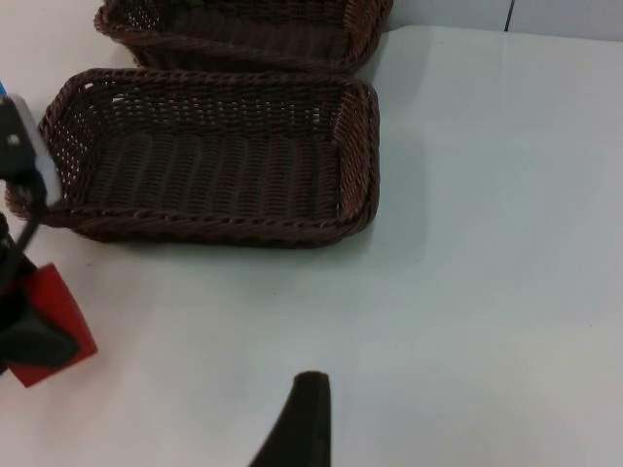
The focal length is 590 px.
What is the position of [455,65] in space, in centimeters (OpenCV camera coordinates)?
(16.2, -20.8, 67.1)

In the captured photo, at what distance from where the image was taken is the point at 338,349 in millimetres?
441

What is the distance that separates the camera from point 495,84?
25.46 inches

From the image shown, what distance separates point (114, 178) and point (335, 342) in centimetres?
26.0

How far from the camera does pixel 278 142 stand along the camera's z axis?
1.887ft

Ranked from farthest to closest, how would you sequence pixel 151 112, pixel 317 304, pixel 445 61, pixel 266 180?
pixel 445 61 → pixel 151 112 → pixel 266 180 → pixel 317 304

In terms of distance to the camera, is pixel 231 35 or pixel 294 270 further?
pixel 231 35

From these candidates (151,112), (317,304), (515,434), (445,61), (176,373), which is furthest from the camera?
(445,61)

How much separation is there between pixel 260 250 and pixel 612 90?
1.382 feet

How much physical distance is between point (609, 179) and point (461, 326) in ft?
0.732

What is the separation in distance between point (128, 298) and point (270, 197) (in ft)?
0.484

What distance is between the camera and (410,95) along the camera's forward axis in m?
0.638

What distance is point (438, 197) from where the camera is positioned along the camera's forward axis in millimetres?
540

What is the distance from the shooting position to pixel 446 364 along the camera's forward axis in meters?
0.431

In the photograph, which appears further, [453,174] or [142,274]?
[453,174]

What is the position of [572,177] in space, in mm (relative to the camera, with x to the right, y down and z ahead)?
(242, -67, 552)

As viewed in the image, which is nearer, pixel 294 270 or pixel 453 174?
pixel 294 270

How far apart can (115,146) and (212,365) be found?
258 millimetres

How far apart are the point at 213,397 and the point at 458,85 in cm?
43.0

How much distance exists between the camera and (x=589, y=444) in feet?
1.285

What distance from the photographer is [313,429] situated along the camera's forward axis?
0.090m

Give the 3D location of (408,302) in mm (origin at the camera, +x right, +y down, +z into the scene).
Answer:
(77, 41, 467)

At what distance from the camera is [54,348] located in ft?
1.179
